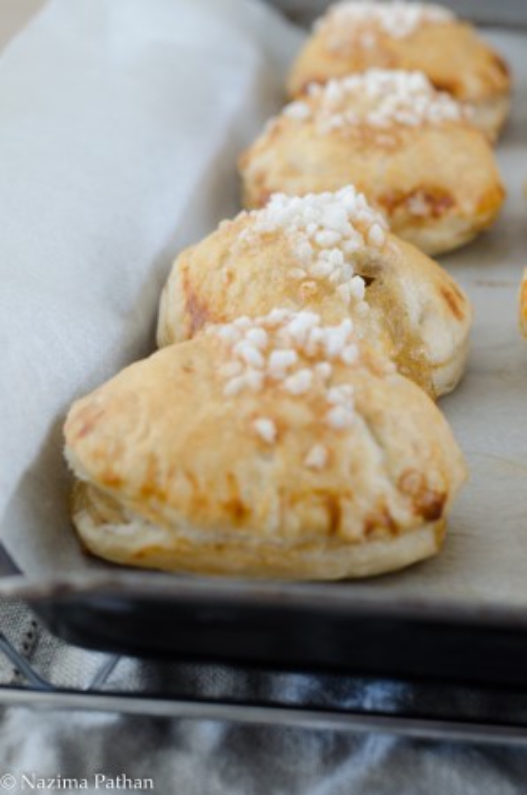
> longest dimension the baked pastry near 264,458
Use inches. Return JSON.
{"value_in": 3.7}
